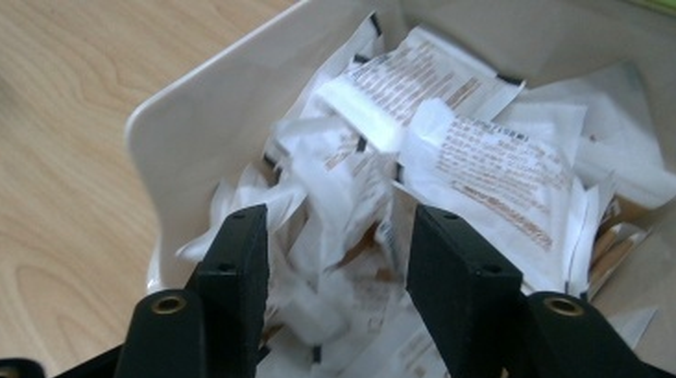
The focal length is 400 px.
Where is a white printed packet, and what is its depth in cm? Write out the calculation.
Position in the image: (492, 176)
Edge pixels: (416, 113), (574, 246)
Span in pixels = √((574 - 416)² + (246 - 113)²) = 207 px
True span ≈ 6.2 cm
Depth = focal length · true span / span in pixels = 400 · 6.2 / 207 = 12.0 cm
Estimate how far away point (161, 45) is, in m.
0.304
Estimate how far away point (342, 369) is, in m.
0.118
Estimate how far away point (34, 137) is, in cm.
25.2
